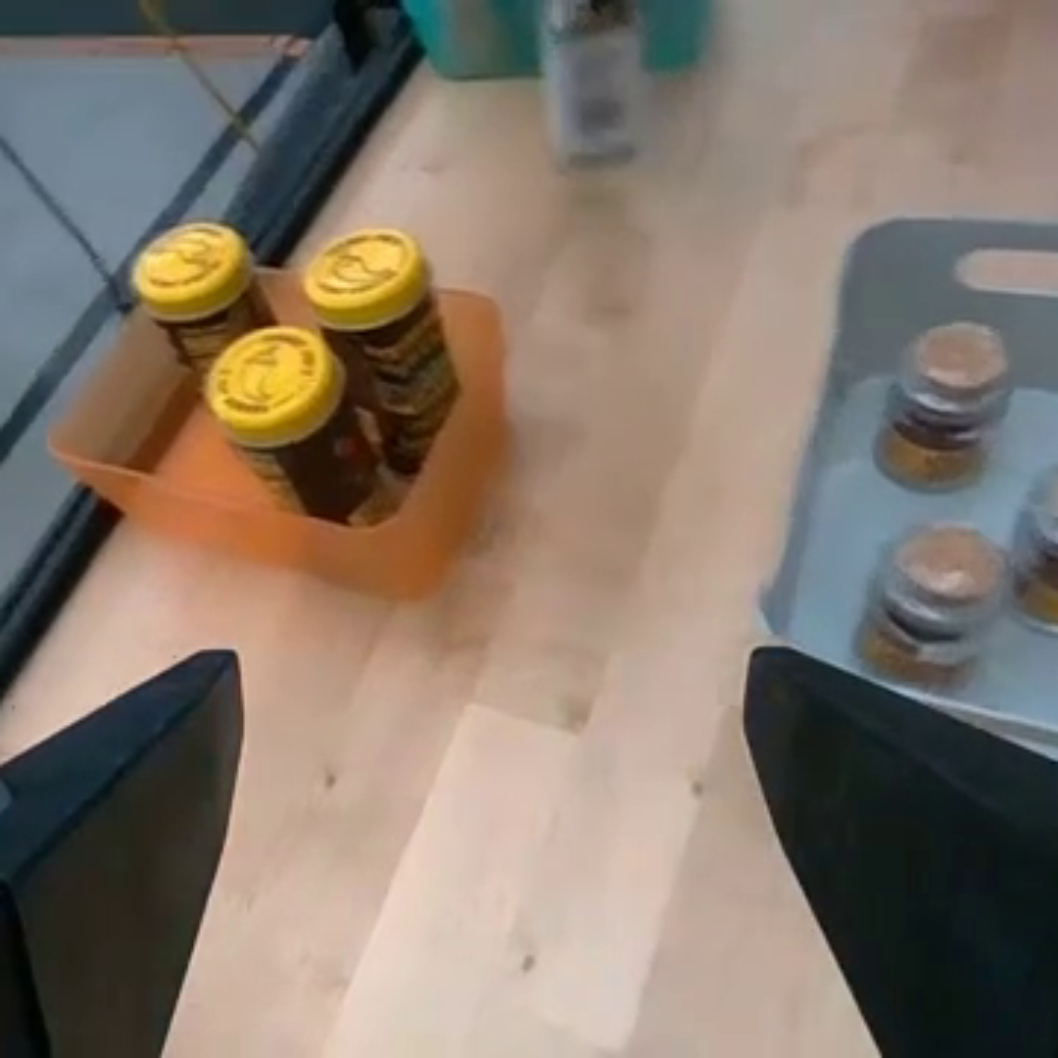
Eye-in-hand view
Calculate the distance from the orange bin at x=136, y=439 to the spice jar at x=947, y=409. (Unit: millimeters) 355 millimeters
